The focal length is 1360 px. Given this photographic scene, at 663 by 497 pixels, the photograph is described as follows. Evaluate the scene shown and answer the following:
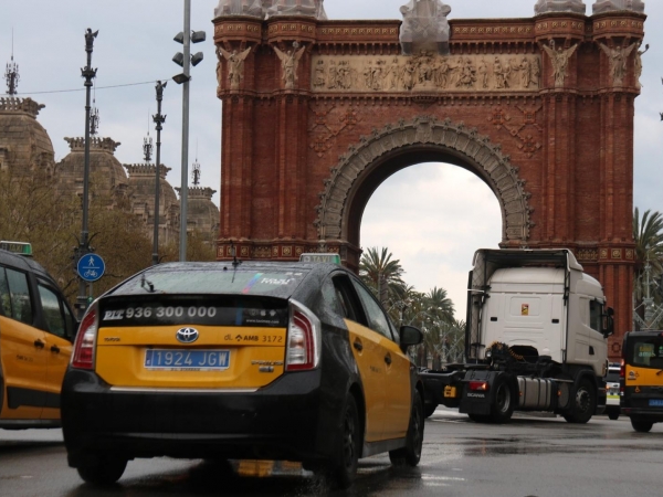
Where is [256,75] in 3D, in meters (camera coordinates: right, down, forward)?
(-2.74, -6.36, 50.09)

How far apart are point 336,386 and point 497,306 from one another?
734 inches

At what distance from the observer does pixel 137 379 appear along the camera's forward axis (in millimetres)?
9035

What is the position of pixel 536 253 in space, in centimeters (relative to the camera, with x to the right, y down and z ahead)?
(410, 10, 2728)

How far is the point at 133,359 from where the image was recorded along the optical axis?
29.8 ft

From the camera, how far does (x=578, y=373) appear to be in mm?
27438

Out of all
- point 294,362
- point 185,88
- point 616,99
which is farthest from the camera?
point 616,99

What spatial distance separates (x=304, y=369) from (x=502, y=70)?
41.4 meters

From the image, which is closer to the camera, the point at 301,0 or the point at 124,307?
the point at 124,307

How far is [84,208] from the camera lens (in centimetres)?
3854

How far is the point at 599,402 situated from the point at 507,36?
22.7m

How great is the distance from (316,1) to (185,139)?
25.4 metres

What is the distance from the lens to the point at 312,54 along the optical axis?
164 ft

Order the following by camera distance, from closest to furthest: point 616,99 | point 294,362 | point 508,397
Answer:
point 294,362 < point 508,397 < point 616,99

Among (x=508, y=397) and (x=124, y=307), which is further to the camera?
(x=508, y=397)

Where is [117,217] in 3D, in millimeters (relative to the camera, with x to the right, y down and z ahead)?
(-10283, -1515, 65467)

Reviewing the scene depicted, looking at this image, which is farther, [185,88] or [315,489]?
[185,88]

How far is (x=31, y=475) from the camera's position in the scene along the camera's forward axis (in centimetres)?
1032

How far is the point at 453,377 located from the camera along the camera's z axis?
81.8 ft

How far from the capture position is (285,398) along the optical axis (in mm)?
8851

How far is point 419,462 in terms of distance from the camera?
40.9ft

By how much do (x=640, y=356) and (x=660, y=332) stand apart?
1.83 feet

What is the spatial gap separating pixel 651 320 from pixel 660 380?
47834 mm
